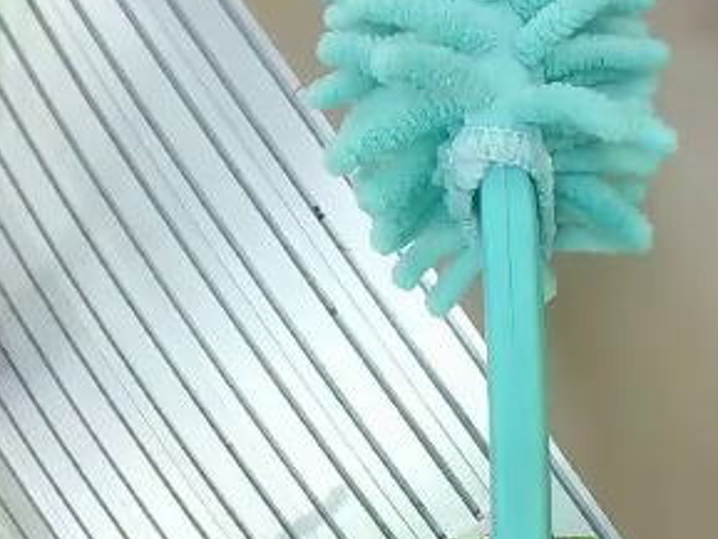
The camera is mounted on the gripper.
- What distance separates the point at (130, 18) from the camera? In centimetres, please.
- It's 58.8 centimetres away.
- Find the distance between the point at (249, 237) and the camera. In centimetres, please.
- About 57.6 centimetres.
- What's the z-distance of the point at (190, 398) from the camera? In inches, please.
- Roughly 23.7 inches from the viewpoint.
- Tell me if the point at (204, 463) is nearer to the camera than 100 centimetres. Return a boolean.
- True
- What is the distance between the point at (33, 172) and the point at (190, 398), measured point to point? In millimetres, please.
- Roughly 199 millimetres in a straight line.
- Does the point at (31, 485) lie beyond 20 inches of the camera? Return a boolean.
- True
